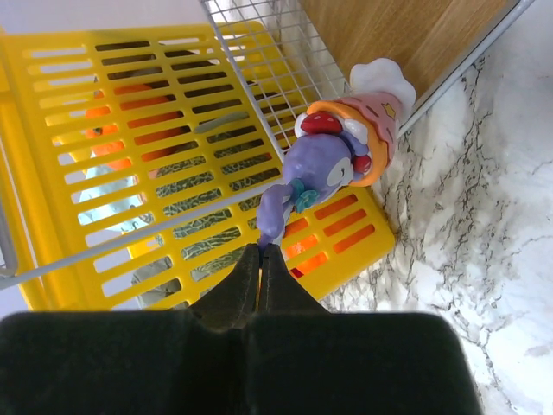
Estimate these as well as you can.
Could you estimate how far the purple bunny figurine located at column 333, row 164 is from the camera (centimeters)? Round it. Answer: 14 cm
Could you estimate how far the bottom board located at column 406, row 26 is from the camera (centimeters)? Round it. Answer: 18 cm
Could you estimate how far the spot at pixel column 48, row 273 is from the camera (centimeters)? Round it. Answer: 19 cm
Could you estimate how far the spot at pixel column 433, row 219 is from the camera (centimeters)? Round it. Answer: 23 cm
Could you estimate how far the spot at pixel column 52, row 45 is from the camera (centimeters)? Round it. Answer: 26 cm
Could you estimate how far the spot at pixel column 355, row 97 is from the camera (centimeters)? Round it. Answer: 16 cm
